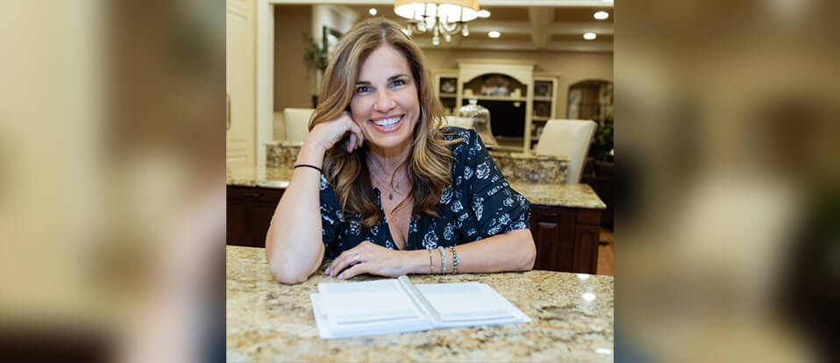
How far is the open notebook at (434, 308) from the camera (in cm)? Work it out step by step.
Opposite edges: (313, 313), (508, 300)
Physical size ≈ 27.5 cm
Size in pixels = √((508 - 313)² + (313 - 300)²) = 195 px
Focal length ≈ 530 px
Distance from the camera = focal length · physical size / size in pixels = 530 · 27.5 / 195 = 74.7 cm
